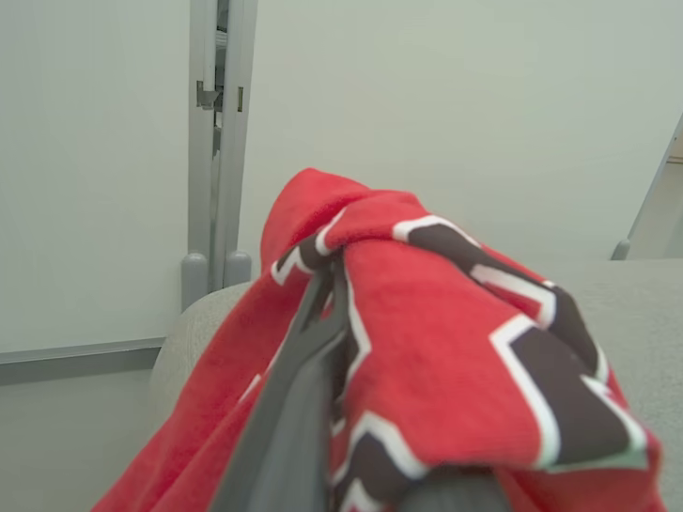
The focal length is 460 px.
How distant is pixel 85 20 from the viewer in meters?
0.502

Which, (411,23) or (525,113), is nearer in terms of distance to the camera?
(411,23)

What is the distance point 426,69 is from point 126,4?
0.409 meters

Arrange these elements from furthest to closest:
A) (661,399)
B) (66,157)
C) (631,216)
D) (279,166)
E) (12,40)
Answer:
(631,216) > (279,166) > (66,157) > (12,40) > (661,399)

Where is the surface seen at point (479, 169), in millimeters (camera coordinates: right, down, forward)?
(242, -151, 797)

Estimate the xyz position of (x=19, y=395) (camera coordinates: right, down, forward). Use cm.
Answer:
(-47.3, 20.5, 68.2)

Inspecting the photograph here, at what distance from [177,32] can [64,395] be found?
0.547 m

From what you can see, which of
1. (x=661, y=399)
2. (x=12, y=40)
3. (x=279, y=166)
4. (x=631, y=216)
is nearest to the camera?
(x=661, y=399)

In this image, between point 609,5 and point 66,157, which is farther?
point 609,5

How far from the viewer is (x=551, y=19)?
2.296 feet

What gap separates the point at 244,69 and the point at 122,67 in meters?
0.148

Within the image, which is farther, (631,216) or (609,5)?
(631,216)

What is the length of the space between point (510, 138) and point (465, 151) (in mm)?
90

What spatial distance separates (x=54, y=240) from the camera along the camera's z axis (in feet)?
2.004

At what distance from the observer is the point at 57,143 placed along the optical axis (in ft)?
1.820

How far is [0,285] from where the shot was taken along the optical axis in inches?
24.18

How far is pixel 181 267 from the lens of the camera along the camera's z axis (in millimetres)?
692

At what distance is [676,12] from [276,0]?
72.5 cm

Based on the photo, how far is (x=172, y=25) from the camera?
21.13 inches

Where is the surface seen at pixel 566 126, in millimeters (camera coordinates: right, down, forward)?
(410, -235, 817)

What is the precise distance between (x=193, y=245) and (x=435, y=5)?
494 millimetres

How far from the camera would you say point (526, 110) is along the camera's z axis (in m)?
0.770

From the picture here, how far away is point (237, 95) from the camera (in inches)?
23.73
